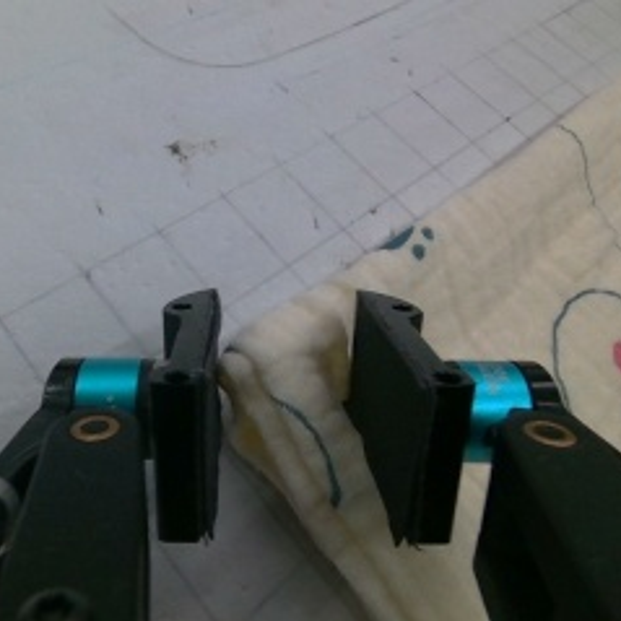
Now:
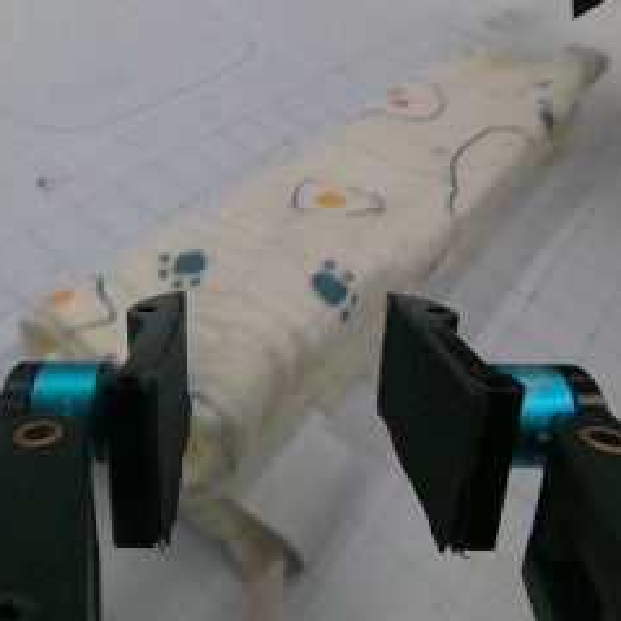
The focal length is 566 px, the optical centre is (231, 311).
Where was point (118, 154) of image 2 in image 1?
[280, 113]
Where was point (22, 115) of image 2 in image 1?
[146, 35]
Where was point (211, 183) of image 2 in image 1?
[410, 174]
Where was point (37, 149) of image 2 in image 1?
[168, 92]
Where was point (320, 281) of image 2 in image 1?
moved
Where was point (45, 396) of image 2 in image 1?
on the gripper
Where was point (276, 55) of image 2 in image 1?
out of view
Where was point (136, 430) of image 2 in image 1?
on the gripper
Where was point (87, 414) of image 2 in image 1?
on the gripper
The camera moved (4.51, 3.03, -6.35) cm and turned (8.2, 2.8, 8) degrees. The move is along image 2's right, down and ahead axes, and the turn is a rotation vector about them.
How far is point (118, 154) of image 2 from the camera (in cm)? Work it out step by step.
Match in image 1: (280, 113)
Lens distortion: small
Without the rotation = (280, 113) rotated by (-8.2, -2.8, -8) degrees = (230, 197)
Disparity in x = 230 - 118 = 112 px
Pixels from centre = 230 - 231 = -1 px
Depth = (focal length * move right - pixels from centre * move ahead) / disparity = (566 * 4.51 - (-1) * (-6.35)) / 112 = (2552.66 - 6.35) / 112 = 2546.31 / 112 = 22.7 cm
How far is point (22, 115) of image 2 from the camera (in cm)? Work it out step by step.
Match in image 1: (146, 35)
Lens distortion: small
Without the rotation = (146, 35) rotated by (-8.2, -2.8, -8) degrees = (92, 142)
Disparity in x = 92 - 22 = 70 px
Pixels from centre = 92 - 231 = -139 px
Depth = (focal length * move right - pixels from centre * move ahead) / disparity = (566 * 4.51 - (-139) * (-6.35)) / 70 = (2552.66 - 882.65) / 70 = 1670.01 / 70 = 23.9 cm
